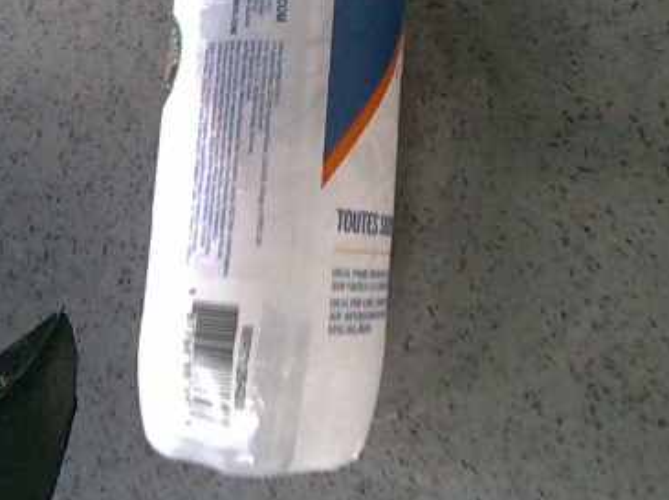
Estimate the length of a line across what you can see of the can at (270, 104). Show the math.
Real span ≈ 6.8 cm
Endpoints: (166, 94), (398, 117)
Span in pixels = √((398 − 166)² + (117 − 94)²) = 233 px
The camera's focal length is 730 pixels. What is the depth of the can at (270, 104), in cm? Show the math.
Depth = focal length × real span / span in pixels = 730 × 6.8 / 233 = 21.3 cm
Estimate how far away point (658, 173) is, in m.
0.222
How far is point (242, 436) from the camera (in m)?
0.190
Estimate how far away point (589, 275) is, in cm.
22.7
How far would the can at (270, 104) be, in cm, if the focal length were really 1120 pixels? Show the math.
Depth = focal length × real span / span in pixels = 1120 × 6.8 / 233 = 32.7 cm
